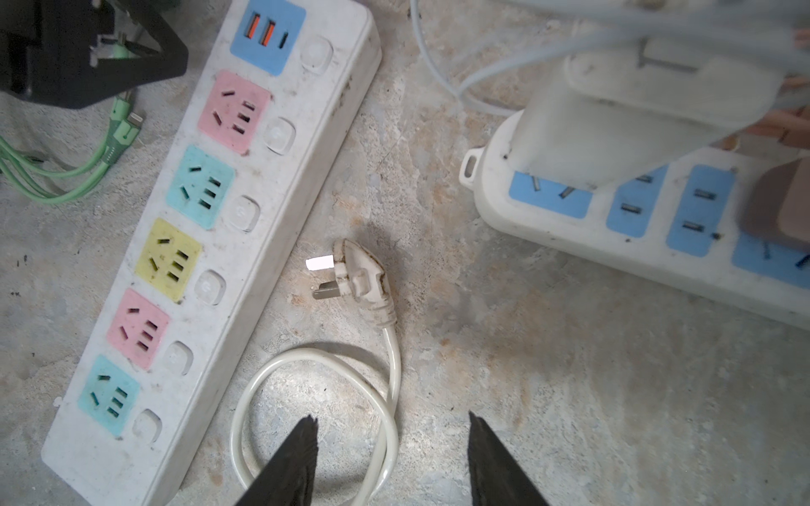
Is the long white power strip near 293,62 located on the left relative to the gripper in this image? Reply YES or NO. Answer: YES
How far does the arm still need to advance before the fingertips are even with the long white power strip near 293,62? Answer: About 116 mm
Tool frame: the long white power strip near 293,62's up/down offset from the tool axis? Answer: Up 112 mm
